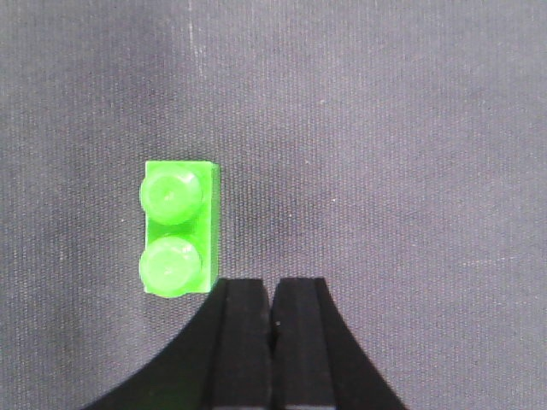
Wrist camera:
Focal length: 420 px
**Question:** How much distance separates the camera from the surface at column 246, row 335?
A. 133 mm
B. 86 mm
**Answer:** B.

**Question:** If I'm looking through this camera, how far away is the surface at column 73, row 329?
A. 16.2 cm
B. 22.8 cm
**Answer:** B.

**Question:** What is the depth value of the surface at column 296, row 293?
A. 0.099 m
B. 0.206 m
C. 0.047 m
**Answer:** A.

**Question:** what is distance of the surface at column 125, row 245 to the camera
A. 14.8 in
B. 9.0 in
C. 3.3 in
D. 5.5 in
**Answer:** B.

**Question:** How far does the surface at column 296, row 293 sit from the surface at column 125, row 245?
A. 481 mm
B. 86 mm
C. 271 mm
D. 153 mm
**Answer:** D.

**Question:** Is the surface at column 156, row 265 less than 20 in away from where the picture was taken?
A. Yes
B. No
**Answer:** A.

